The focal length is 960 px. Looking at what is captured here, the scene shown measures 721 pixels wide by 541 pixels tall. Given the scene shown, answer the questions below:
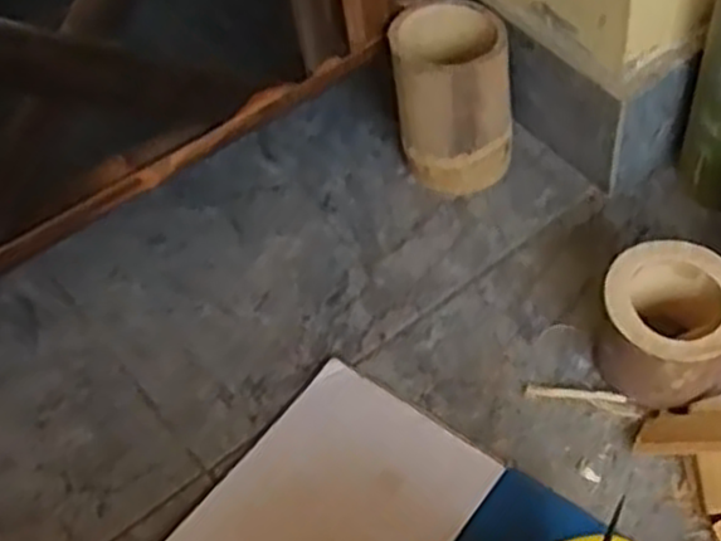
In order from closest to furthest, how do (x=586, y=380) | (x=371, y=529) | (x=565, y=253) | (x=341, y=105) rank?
(x=371, y=529) → (x=586, y=380) → (x=565, y=253) → (x=341, y=105)

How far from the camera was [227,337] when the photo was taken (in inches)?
27.59

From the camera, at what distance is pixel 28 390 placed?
0.70 m

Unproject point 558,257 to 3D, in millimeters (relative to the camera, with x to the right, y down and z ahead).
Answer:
(149, -10, 713)

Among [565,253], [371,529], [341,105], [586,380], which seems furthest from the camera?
[341,105]

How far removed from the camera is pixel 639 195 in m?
0.74

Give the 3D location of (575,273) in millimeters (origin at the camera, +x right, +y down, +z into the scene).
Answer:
(159, 2, 698)

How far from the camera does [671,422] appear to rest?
60.4 centimetres

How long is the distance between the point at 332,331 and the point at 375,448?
115 millimetres

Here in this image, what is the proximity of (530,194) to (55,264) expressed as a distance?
14.48 inches

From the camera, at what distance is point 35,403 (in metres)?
0.69

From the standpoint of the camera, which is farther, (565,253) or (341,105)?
(341,105)

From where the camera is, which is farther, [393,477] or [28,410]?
[28,410]

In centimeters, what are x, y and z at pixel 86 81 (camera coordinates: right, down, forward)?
(-16.0, -11.1, 58.7)

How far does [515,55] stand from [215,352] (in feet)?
1.02

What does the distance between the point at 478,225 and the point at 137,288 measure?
26.0 centimetres

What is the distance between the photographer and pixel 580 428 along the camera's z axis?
619 mm

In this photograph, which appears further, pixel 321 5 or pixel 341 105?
pixel 341 105

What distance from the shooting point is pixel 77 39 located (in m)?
0.57

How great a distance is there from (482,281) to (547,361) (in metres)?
0.08

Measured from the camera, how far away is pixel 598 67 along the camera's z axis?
0.67 metres

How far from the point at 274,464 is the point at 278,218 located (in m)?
0.22

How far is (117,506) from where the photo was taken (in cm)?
63.5
